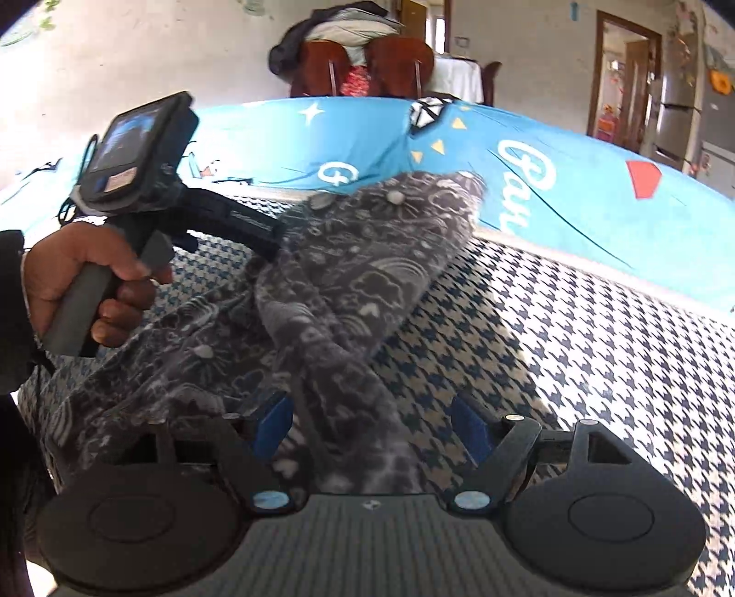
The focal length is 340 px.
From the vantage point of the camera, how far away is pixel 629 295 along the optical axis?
1.131ft

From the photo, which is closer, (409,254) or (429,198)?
(409,254)

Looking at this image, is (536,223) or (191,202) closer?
(191,202)

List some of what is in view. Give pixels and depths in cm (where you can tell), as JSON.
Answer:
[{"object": "fridge", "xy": [680, 92]}, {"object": "garment", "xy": [368, 257], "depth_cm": 29.4}]

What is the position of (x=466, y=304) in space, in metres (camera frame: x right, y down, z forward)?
(0.095, -0.015, 0.329)

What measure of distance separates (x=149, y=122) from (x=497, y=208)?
16.70 inches

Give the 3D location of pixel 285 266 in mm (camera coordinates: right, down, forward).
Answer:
(-76, -47, 301)

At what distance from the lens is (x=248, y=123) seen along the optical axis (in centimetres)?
57.0

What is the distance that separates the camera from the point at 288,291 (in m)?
0.267

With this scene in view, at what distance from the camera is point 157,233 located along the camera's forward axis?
217mm

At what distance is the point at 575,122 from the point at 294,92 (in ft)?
10.691

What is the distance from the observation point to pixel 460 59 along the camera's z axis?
147.7cm

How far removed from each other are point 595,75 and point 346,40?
10.661 feet

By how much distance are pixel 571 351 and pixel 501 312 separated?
0.079 meters

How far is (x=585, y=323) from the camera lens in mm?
303

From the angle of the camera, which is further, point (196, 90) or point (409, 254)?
point (196, 90)

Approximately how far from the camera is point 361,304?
254 millimetres

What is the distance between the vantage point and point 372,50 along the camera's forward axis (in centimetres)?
130.7
